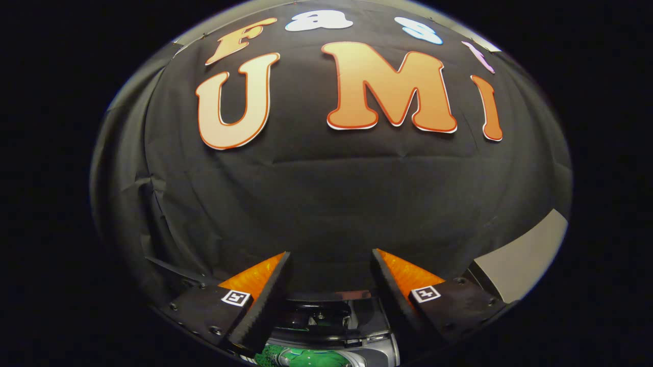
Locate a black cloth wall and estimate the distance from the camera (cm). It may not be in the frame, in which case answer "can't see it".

331,204, 40.6 cm

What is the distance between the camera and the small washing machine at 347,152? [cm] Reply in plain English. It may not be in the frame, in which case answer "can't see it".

can't see it

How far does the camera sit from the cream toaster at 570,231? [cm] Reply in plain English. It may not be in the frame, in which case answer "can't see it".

can't see it

